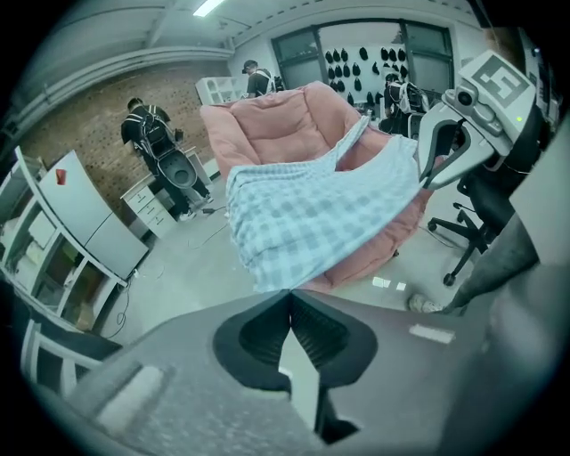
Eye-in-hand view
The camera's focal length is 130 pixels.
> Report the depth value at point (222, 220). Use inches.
That's 53.1 inches.
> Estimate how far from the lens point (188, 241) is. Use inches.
Estimated at 48.7 inches.
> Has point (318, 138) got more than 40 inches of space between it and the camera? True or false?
false
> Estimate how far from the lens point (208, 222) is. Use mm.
Somewhere near 1389 millimetres.
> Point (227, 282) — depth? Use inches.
32.5 inches.
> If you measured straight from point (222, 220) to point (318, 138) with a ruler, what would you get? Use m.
About 1.207 metres.
